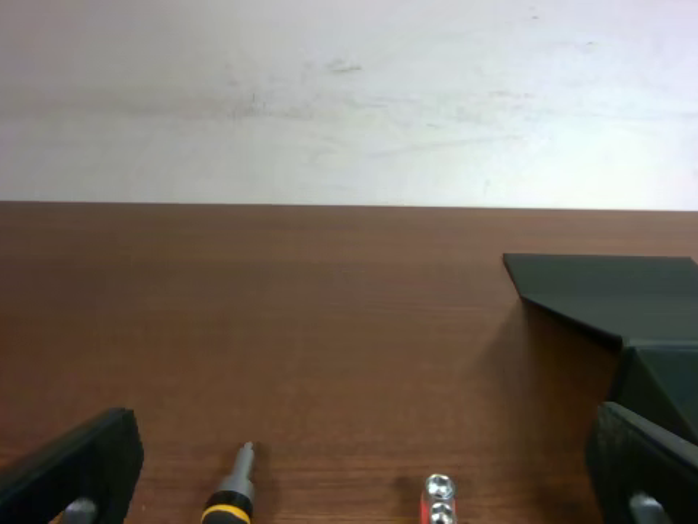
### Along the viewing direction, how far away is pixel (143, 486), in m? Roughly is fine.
0.28 metres

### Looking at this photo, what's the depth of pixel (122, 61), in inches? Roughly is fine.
22 inches

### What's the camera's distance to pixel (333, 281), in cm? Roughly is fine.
48 centimetres

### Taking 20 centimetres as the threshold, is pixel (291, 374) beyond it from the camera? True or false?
true

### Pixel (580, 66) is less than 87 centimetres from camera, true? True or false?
true

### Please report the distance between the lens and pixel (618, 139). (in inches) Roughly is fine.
23 inches

